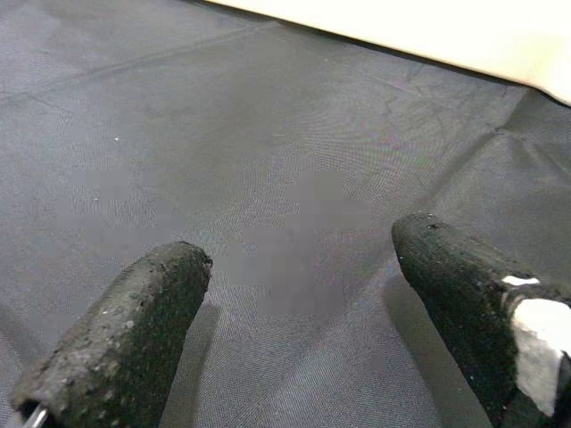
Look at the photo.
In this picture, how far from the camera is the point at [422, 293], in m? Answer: 0.089 m
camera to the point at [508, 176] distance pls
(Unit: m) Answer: 0.186 m
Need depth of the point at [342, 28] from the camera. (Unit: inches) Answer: 12.3 in
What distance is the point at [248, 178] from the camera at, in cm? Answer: 17.8 cm
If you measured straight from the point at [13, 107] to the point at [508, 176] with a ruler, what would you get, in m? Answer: 0.275 m
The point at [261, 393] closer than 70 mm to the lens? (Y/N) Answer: N
